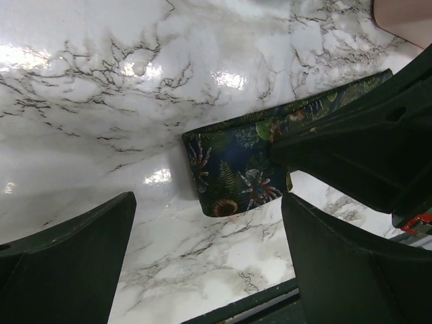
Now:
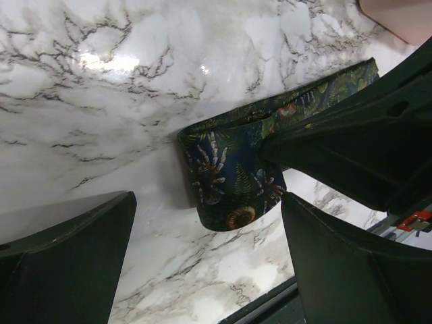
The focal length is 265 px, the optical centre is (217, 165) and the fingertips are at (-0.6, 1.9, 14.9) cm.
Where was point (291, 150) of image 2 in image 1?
[297, 152]
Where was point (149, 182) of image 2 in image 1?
[168, 172]
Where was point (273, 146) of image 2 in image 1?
[279, 149]
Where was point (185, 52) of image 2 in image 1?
[203, 66]
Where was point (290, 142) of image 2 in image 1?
[295, 145]
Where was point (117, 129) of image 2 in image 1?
[146, 127]
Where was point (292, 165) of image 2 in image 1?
[299, 167]
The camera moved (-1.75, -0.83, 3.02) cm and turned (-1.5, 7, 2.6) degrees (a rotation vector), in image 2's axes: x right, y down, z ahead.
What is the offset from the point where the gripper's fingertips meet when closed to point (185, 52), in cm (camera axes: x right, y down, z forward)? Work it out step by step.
In image 1: (203, 66)
Lens distortion: small
With the camera's turn undone = (203, 66) rotated by (1.5, -7, -2.6) degrees = (165, 58)
Disparity in x = 165 - 185 = -20 px
Pixels from centre = 165 - 217 = -52 px
Depth = (focal length × move right - pixels from centre × move ahead) / disparity = (265 × (-1.75) - (-52) × 3.02) / (-20) = (-463.75 - (-157.04)) / (-20) = -306.71 / (-20) = 15.3 cm
Right of the camera = (x - centre x) × depth / focal length = (185 - 217) × 15.3 / 265 = -1.8 cm
Down from the camera = (y - centre y) × depth / focal length = (52 - 165) × 15.3 / 265 = -6.5 cm
From the fingertips = (right, down, depth) - fingertips = (-1.8, -6.5, 15.3) - (-0.6, 1.9, 14.9) = (-1.2, -8.4, 0.4) cm
Would closing now pinch that exact spot? no
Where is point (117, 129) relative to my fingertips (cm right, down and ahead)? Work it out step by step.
In image 1: (146, 127)
Lens distortion: small
With the camera's turn undone = (146, 127) rotated by (1.5, -7, -2.6) degrees = (108, 122)
Disparity in x = 108 - 117 = -9 px, too small to triangulate
Depth by eye ≈ 14.1 cm
Right of the camera = (x - centre x) × depth / focal length = (117 - 217) × 14.1 / 265 = -5.3 cm
Down from the camera = (y - centre y) × depth / focal length = (129 - 165) × 14.1 / 265 = -1.9 cm
From the fingertips = (right, down, depth) - fingertips = (-5.3, -1.9, 14.1) - (-0.6, 1.9, 14.9) = (-4.7, -3.8, -0.8) cm
Would closing now pinch that exact spot? no
